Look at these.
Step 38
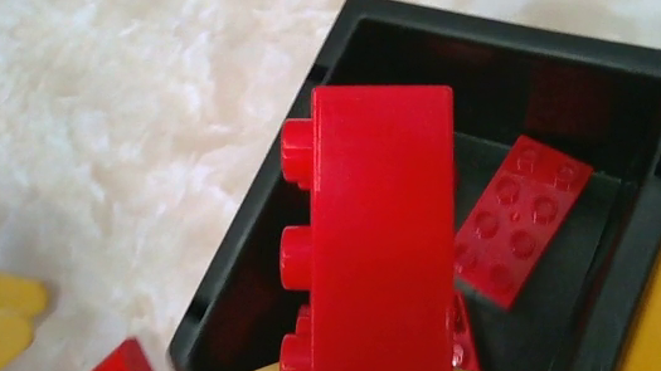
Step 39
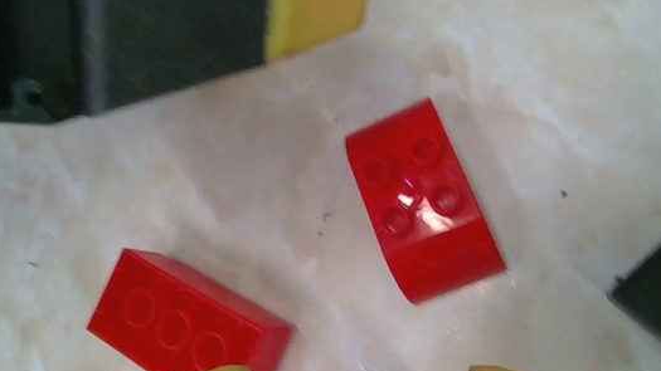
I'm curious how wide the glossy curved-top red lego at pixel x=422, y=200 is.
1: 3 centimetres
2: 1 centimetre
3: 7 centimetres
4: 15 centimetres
1
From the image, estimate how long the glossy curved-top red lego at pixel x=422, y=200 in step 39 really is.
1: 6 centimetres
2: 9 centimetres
1
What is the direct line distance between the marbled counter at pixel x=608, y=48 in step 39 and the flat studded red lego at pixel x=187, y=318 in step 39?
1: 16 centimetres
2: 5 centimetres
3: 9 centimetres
1
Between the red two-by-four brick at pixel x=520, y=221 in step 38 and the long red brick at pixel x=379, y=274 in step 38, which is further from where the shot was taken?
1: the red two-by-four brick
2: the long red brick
1
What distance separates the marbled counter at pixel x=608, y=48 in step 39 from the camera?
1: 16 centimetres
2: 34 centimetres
1
